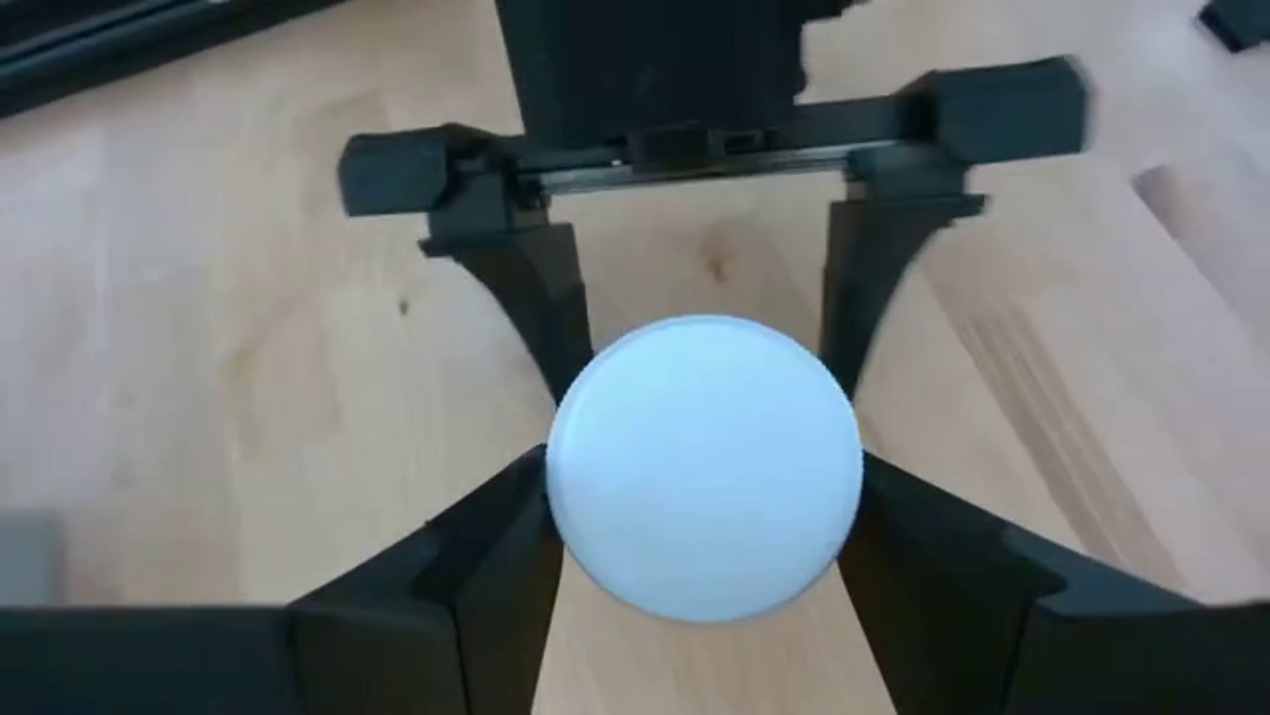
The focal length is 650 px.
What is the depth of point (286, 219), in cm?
29.0
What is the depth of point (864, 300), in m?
0.166
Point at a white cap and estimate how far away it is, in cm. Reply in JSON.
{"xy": [707, 459], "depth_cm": 8.9}
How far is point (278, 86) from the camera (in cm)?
32.0
